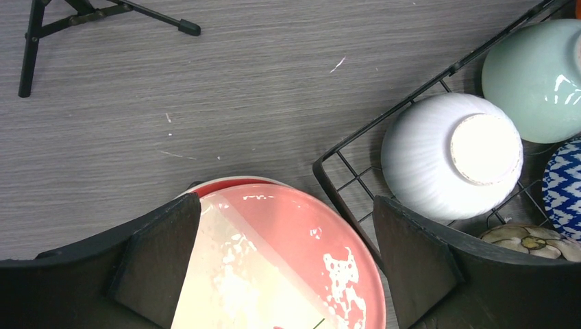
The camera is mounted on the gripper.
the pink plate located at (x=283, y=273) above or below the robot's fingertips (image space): below
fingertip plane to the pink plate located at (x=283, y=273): 0.4in
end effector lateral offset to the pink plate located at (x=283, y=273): 0.1in left
